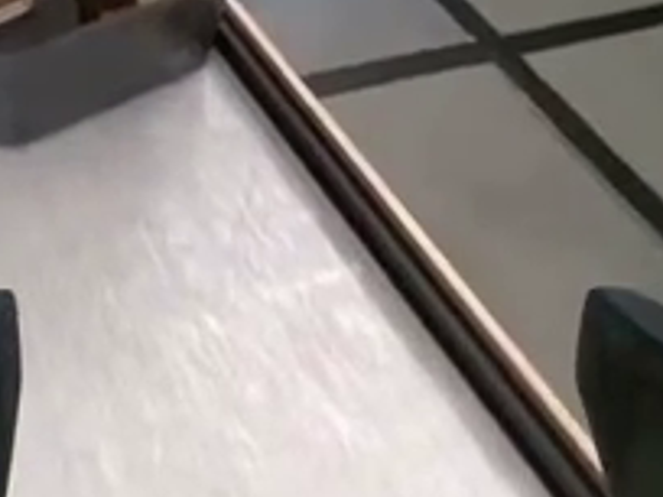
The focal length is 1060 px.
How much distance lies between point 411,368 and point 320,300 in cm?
6.4

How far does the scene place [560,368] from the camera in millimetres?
1727

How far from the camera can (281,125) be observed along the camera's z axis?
0.703 meters

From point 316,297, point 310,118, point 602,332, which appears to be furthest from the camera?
point 310,118

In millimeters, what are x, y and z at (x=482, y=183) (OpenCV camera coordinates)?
(274, -124, 1998)

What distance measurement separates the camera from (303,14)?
2.279 meters

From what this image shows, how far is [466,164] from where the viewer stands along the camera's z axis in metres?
2.026

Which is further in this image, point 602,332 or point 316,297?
point 316,297

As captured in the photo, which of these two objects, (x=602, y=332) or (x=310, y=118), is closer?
(x=602, y=332)

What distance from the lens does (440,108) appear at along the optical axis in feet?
7.001

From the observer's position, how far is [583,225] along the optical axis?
77.63 inches

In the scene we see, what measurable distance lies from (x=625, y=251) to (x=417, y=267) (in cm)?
139.8

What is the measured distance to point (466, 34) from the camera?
2341 mm

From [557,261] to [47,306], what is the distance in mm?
1427

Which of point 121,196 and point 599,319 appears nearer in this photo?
point 599,319

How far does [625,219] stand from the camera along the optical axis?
6.574 feet

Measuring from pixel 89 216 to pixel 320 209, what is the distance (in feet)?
0.465

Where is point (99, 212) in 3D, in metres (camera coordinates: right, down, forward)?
(-0.139, -0.022, 0.621)

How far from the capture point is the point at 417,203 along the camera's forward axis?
1925mm

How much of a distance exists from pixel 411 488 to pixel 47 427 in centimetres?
18.3

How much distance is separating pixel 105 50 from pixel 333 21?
1.685 m

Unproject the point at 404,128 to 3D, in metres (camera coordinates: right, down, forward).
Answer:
(0.137, -0.236, 2.070)

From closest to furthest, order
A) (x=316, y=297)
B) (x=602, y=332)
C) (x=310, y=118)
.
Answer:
(x=602, y=332)
(x=316, y=297)
(x=310, y=118)
